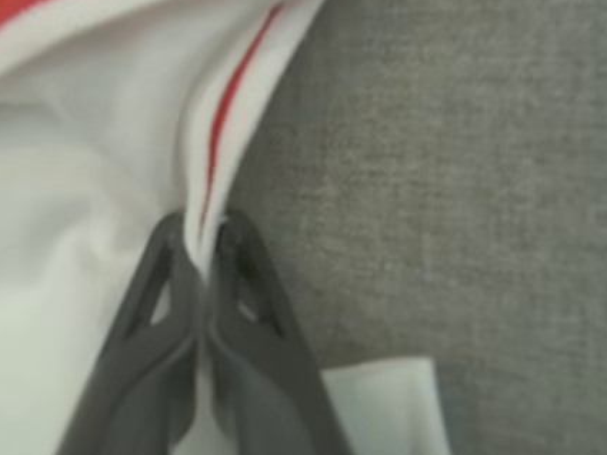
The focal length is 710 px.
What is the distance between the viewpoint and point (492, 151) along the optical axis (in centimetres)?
8.9

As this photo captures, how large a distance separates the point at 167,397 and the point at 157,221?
28 millimetres

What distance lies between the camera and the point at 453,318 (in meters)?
0.091

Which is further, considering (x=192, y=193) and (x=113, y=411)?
(x=192, y=193)

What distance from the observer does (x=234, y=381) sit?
0.252 feet

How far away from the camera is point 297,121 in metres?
0.098

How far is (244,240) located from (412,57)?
0.032m

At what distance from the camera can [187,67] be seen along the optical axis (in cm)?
8.6

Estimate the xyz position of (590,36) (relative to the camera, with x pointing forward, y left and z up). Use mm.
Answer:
(85, -33, 22)

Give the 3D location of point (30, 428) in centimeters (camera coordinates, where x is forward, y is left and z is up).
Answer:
(9.7, 3.9, -2.9)

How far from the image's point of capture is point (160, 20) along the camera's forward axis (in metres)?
0.082

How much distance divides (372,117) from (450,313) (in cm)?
2.6

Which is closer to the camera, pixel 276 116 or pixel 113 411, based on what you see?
pixel 113 411

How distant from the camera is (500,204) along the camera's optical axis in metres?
0.089

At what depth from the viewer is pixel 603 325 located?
0.086 meters

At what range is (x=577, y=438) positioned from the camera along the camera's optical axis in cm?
8.8

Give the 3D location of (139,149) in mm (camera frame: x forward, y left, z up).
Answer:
(92, 22, 11)

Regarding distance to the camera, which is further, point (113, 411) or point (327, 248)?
point (327, 248)

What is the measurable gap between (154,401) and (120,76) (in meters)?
0.041

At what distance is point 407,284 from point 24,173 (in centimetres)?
5.6

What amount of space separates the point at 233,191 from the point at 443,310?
0.105ft
